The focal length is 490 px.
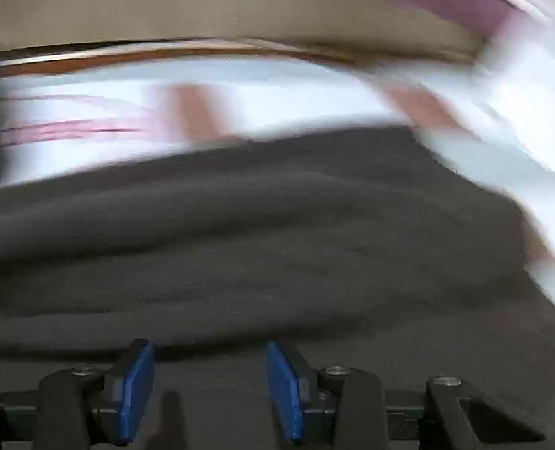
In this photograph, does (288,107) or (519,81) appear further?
(519,81)

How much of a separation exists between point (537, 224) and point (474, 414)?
0.297 m

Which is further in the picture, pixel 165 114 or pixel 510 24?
pixel 510 24

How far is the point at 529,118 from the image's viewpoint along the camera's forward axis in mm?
421

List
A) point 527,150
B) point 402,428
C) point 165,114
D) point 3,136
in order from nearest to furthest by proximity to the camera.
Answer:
point 402,428 → point 3,136 → point 165,114 → point 527,150

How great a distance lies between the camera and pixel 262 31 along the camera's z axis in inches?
16.23

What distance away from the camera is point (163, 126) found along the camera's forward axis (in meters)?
0.320

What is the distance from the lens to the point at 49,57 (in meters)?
0.351

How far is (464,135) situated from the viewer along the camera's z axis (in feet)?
1.269

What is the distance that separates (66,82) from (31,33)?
0.058 m

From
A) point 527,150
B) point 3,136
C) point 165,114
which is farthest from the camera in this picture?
point 527,150

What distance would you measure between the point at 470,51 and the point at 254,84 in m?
0.273

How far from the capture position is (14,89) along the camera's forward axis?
12.66 inches

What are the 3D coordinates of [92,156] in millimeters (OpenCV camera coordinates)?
(-112, -43, 290)

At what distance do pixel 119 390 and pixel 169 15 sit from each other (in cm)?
35.1

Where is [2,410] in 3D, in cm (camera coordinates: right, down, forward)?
(-5.0, 3.5, 7.8)

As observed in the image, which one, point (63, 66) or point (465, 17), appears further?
point (465, 17)

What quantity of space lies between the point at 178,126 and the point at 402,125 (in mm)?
159

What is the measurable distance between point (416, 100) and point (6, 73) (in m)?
0.334

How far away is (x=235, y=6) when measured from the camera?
1.265 feet

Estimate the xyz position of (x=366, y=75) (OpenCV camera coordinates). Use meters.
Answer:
(0.079, -0.128, 0.415)

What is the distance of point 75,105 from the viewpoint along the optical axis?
12.60 inches

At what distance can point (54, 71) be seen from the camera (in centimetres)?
34.3
